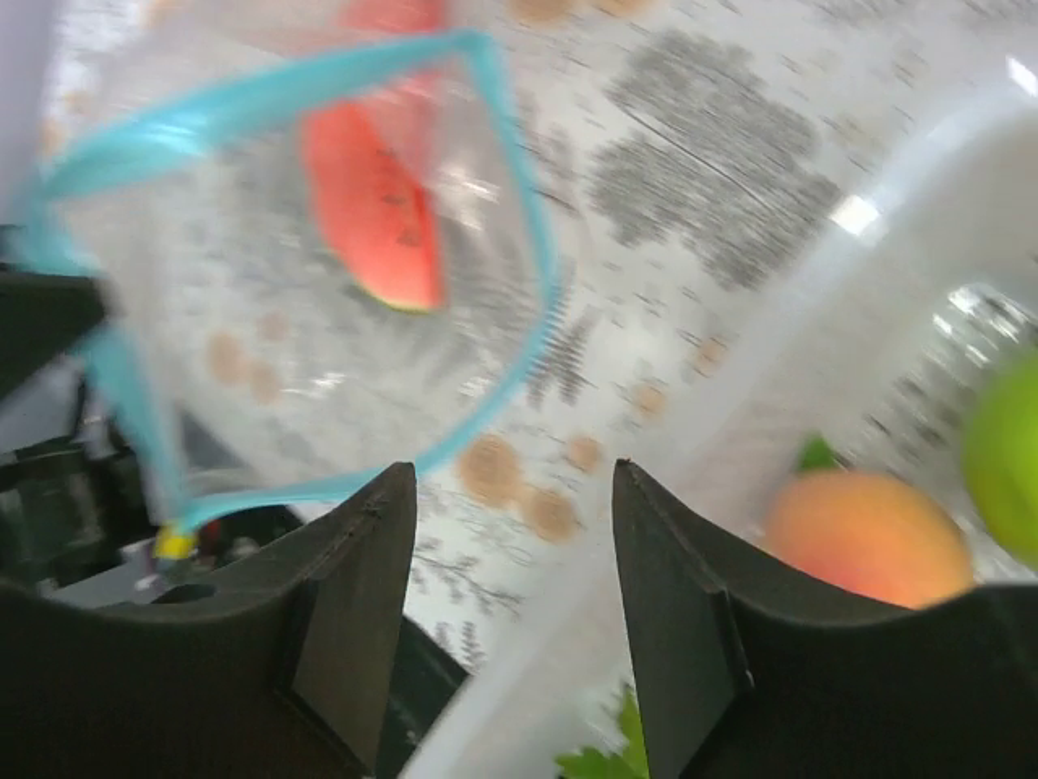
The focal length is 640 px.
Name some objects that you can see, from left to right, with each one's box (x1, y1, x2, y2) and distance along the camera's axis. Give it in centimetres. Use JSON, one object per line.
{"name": "blue-rimmed mesh bag", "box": [19, 3, 555, 527], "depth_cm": 37.7}
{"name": "red toy fruit slice", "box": [302, 102, 444, 312], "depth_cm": 25.4}
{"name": "clear plastic bin", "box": [405, 58, 1038, 779], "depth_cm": 23.8}
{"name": "orange peach", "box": [764, 471, 973, 609], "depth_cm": 19.5}
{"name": "green leaf", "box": [796, 435, 840, 474], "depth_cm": 25.6}
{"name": "green apple", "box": [962, 351, 1038, 570], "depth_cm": 17.7}

